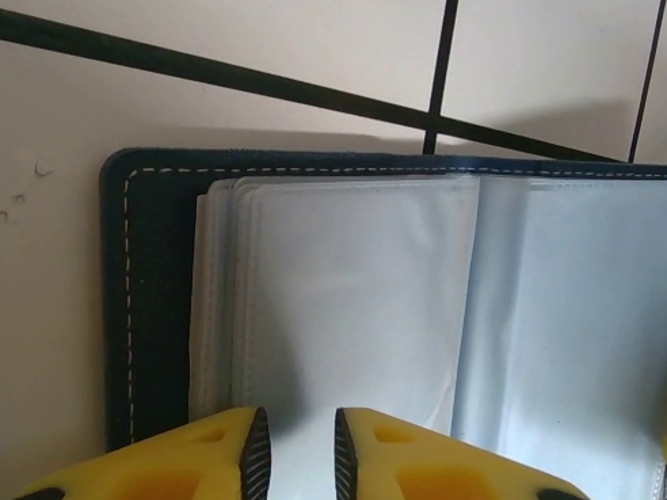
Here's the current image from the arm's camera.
d(the surface at (232, 118), the surface at (564, 277)) = 0.084 m
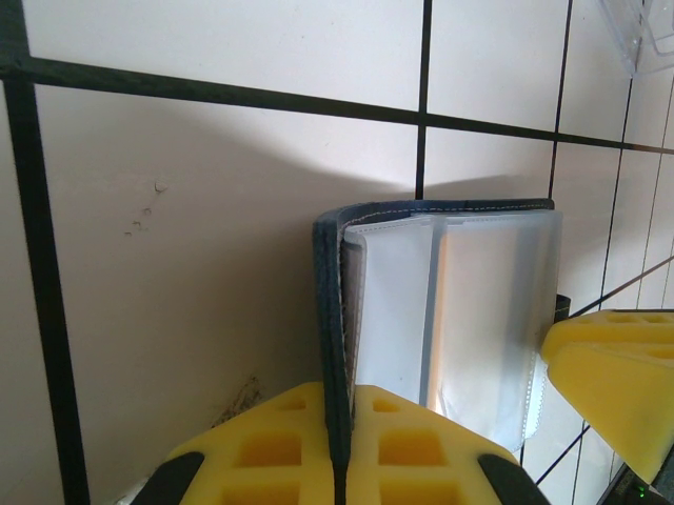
d(the surface at (502, 303), the surface at (540, 395)) = 0.061 m
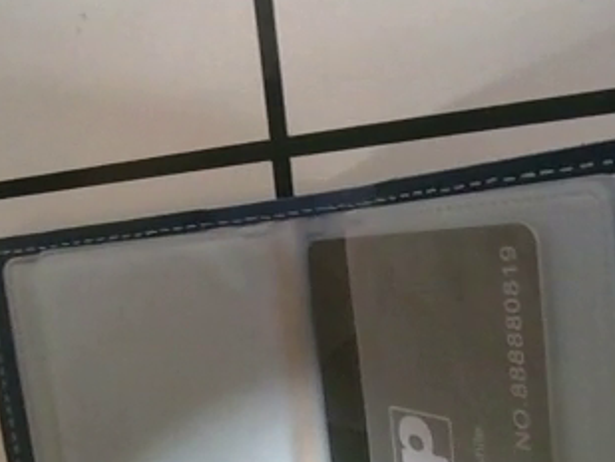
d(the surface at (54, 443), the surface at (198, 295)) = 0.051 m
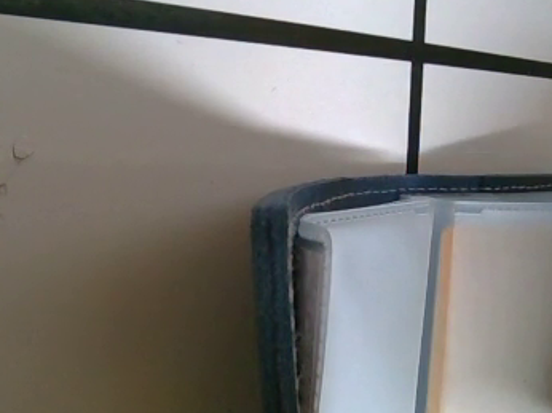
d(the surface at (323, 64), the surface at (80, 203)) = 0.050 m
